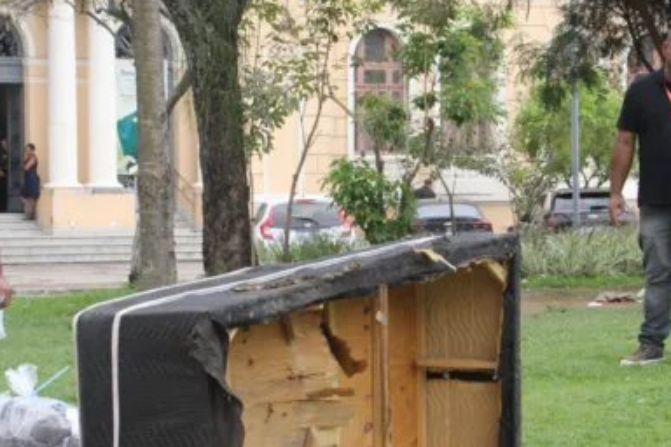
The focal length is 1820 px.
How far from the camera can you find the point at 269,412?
636 centimetres

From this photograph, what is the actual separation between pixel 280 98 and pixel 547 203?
464 inches

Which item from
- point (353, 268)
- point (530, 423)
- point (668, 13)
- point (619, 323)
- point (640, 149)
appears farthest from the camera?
point (668, 13)

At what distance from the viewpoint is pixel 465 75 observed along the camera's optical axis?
26935 mm

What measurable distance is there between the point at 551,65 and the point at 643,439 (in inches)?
712

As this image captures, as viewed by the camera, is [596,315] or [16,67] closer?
[596,315]

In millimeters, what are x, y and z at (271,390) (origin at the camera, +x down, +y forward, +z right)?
(582, 6312, -222)

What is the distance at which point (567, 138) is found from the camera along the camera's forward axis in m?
42.9

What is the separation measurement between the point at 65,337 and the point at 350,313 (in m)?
10.9

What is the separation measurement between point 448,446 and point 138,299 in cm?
194

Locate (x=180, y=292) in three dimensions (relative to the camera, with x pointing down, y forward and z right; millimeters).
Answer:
(236, 6197, -529)

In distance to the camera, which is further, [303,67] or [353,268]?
[303,67]

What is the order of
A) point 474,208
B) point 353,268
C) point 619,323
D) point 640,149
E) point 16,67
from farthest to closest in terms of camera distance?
point 16,67 > point 474,208 > point 619,323 > point 640,149 > point 353,268

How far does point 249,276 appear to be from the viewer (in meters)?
6.63

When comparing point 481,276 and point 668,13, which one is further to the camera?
point 668,13

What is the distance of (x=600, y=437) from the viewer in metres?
8.77

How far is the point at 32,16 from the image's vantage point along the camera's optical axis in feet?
138

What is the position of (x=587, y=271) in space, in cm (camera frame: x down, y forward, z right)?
(65, 2460, 341)

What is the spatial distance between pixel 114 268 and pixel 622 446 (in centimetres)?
2973

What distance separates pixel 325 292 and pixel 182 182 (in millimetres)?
37454

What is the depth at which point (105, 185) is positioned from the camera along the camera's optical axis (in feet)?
137

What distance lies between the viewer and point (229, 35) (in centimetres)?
1865

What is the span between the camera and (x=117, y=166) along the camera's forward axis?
140 ft
